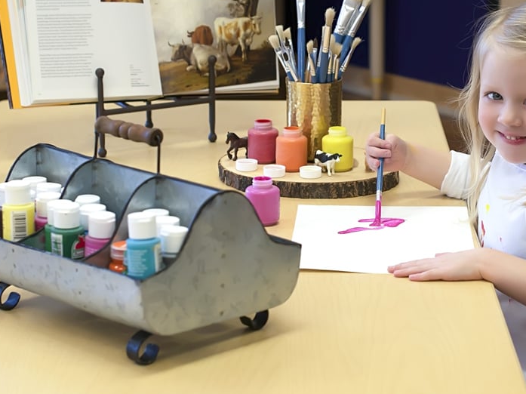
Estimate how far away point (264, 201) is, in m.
1.375
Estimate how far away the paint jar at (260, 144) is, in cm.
157.3
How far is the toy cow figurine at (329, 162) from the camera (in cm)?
154.0
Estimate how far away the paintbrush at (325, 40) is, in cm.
158.9
